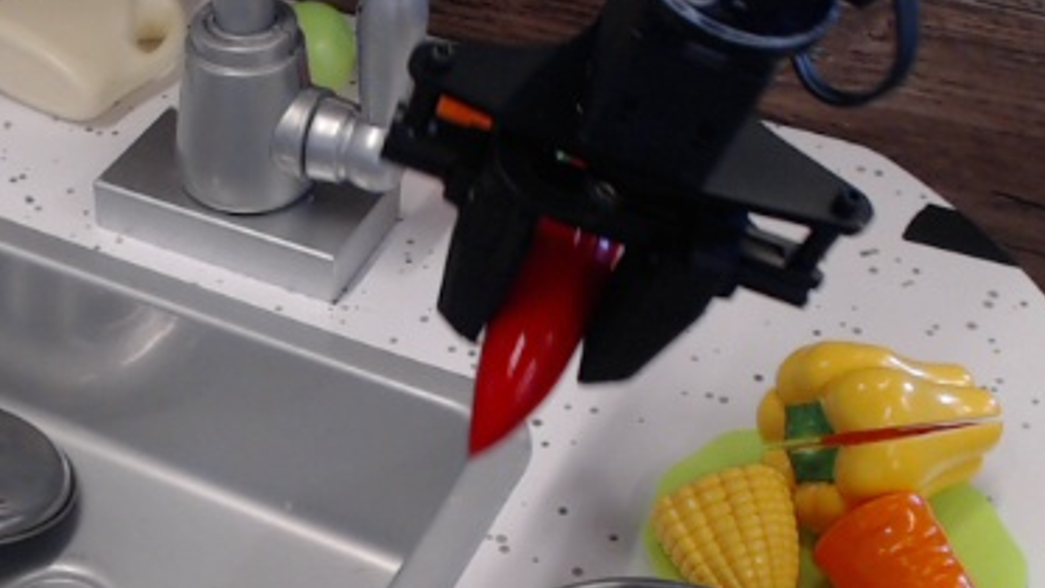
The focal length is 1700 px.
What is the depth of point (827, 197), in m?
0.36
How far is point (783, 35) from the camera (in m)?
0.31
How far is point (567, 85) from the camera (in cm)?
36.0
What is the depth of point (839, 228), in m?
0.36
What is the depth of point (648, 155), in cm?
34.9
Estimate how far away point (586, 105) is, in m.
0.35
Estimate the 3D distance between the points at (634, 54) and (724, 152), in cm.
3.1
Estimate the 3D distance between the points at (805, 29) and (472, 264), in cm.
9.2
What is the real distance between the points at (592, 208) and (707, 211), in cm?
2.4
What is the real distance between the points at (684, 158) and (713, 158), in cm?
0.6
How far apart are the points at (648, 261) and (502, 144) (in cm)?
4.9
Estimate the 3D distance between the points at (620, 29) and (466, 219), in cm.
5.2
